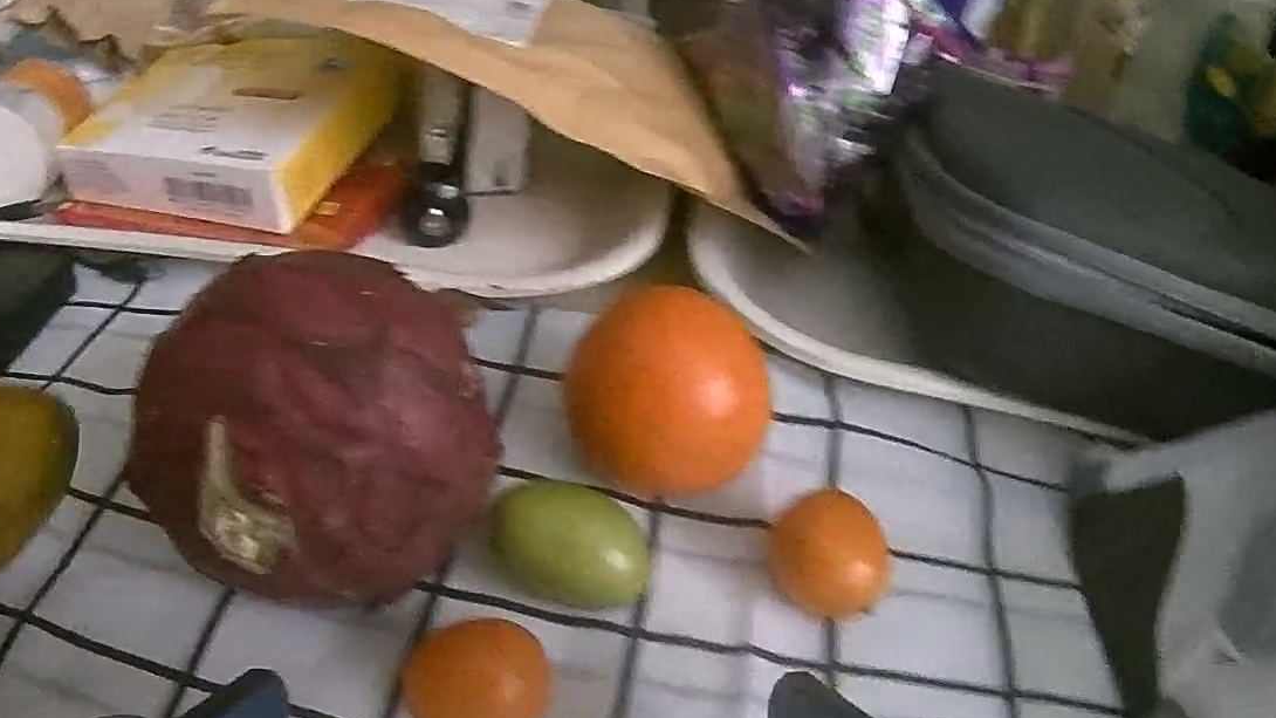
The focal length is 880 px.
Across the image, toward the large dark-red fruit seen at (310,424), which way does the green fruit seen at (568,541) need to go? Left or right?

left

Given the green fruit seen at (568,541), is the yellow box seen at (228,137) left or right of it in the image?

left

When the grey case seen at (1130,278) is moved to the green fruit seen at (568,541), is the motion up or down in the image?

down

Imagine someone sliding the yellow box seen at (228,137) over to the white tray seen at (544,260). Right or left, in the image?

right

